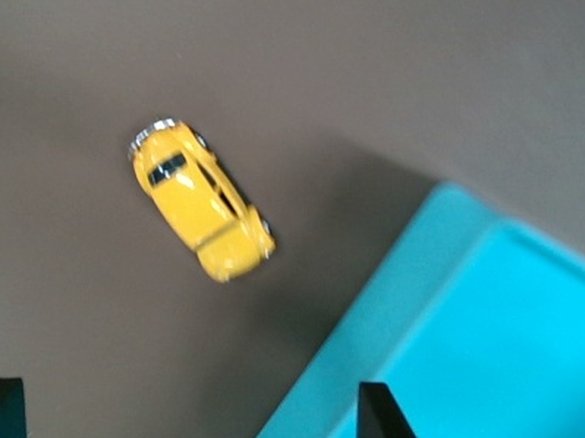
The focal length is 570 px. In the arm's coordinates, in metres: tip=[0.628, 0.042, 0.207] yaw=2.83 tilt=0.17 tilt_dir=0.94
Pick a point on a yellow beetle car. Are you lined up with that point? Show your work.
Yellow beetle car: pixel (225, 230)
Where the gripper would land: (228, 205)
Offset right in the picture ≈ -0.002 m
Offset up in the picture ≈ -0.015 m
Picture right, in the arm's axes = (cos(yaw), sin(yaw)) = (cos(2.83), sin(2.83)) = (-0.952, 0.307)
Picture up, in the arm's axes = (-sin(yaw), cos(yaw)) = (-0.307, -0.952)
Move = offset right × picture right + offset up × picture up = -0.002 × (-0.952, 0.307) + (-0.015) × (-0.307, -0.952) = (0.007, 0.014) m
Target = tip + move = (0.628, 0.042) + (0.007, 0.014) = (0.635, 0.056) m
Distance to move = √(0.007² + 0.014²) = 0.016 m
Lined up (within 0.02 m)? 0.016 < 0.02, so yes
